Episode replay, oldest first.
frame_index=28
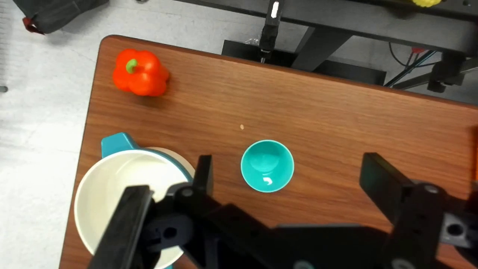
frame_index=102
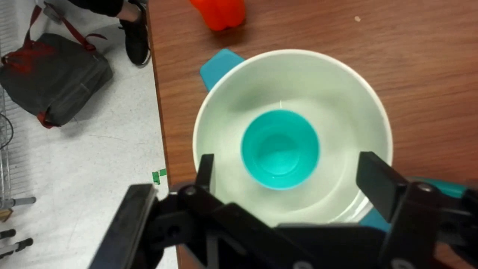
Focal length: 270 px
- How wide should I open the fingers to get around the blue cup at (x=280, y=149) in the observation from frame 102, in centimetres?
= 6.1
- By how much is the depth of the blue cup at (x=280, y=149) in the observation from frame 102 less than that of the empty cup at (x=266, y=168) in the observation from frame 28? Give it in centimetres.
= 9.6
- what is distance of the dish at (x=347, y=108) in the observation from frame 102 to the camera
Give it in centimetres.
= 20.0
